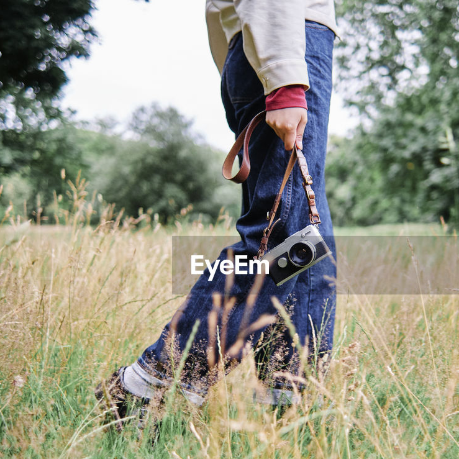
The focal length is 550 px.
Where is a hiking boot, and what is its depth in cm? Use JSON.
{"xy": [121, 402], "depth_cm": 122.8}
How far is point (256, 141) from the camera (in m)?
1.253
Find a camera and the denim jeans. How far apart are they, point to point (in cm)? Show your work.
Camera: pixel (296, 254), depth: about 118.7 cm
Denim jeans: pixel (230, 295), depth: about 124.2 cm
Difference across the image: about 17.4 cm
Depth difference = 124.2 - 118.7 = 5.5 cm
Distance = sqrt(difference across the image^2 + depth difference^2) = sqrt(17.4^2 + 5.5^2) = 18.2 cm
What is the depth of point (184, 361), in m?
1.214
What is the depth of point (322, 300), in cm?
135.4
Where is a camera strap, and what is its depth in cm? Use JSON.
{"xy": [289, 169], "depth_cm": 116.9}
